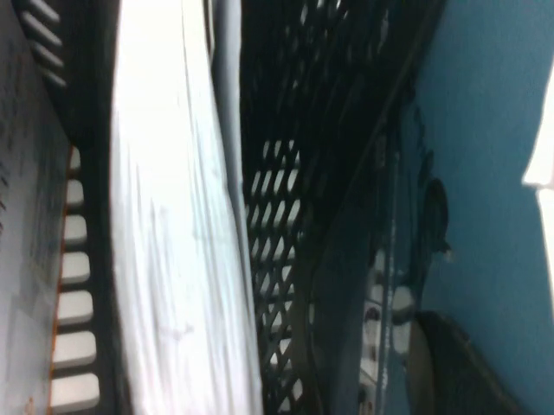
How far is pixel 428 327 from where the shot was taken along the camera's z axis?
0.10 metres

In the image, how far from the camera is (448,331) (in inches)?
3.77

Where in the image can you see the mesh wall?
(286, 199)

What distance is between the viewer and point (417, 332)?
0.345 feet

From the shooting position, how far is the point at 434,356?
89mm

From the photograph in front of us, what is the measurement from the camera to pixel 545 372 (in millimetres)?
76

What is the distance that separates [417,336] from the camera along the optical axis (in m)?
0.10

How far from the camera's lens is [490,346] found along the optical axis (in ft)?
0.30
